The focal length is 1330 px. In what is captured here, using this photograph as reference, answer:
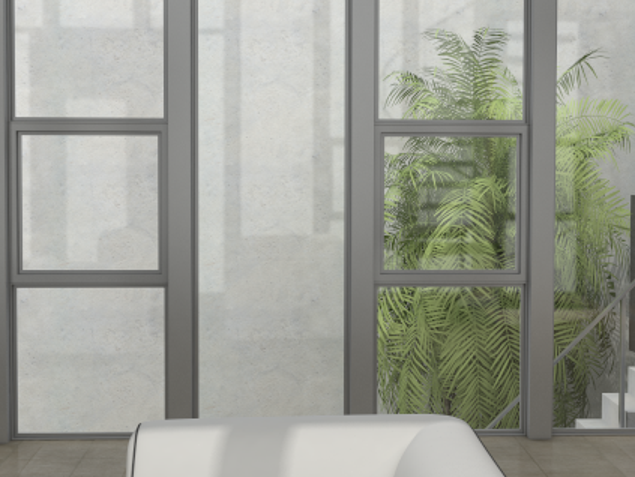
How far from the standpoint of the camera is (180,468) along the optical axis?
3.58m

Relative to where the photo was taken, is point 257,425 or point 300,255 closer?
point 257,425

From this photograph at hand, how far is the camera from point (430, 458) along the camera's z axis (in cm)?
329

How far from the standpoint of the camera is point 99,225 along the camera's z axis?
6763 millimetres

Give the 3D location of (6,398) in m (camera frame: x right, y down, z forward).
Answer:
(-1.55, 0.80, 6.69)

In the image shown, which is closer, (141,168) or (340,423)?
(340,423)

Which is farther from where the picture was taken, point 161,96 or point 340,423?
point 161,96

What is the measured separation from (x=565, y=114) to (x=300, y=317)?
1.71 metres

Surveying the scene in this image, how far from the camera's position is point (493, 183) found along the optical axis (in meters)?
6.80

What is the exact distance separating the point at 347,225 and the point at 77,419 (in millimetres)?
1690

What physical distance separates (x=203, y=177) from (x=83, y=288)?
0.83 meters

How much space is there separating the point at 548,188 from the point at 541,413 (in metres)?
1.15

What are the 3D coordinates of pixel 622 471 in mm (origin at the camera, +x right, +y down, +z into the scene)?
(1397, 1069, 6079)

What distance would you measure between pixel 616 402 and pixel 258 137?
2.30 metres

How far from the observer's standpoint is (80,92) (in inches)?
265

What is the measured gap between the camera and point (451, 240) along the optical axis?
6814mm

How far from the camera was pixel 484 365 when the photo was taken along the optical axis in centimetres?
686

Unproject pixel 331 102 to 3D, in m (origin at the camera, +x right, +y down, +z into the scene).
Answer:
(0.07, -0.69, 6.75)

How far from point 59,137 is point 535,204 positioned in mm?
2422

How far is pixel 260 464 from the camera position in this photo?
11.8 feet

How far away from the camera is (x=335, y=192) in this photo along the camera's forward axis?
6.78 meters
